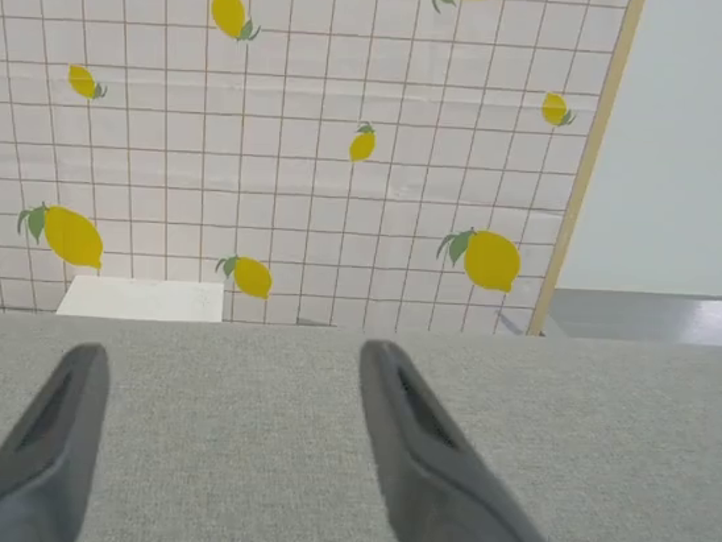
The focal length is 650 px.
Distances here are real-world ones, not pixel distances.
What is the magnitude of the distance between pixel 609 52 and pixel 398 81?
0.820ft

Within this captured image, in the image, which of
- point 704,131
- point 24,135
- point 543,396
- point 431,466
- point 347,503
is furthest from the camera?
point 704,131

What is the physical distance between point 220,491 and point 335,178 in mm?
648

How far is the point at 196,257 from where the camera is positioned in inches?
35.02

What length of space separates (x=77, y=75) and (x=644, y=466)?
72.2cm

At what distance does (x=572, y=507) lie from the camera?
0.296 meters

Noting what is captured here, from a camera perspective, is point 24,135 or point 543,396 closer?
point 543,396

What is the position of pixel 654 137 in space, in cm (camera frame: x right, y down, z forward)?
(43.3, -20.0, 111.3)

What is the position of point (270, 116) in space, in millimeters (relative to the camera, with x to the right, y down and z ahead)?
(-116, -196, 824)

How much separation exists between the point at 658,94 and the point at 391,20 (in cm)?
48.4

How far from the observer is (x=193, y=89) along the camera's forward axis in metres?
0.791

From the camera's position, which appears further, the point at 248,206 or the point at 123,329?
the point at 248,206

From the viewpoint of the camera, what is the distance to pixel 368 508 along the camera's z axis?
27.1cm

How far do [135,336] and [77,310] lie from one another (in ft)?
1.594

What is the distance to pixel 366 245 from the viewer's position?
3.036 ft

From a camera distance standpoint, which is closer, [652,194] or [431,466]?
[431,466]

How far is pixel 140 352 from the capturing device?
1.172 feet

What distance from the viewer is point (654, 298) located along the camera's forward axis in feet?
4.101

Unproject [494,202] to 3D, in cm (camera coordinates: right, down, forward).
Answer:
(16.9, -9.1, 92.7)

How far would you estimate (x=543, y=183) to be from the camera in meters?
0.927

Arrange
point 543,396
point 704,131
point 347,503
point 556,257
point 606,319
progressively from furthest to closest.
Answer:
point 606,319, point 704,131, point 556,257, point 543,396, point 347,503

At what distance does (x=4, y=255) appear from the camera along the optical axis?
0.836 m

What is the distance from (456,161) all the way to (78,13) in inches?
19.92
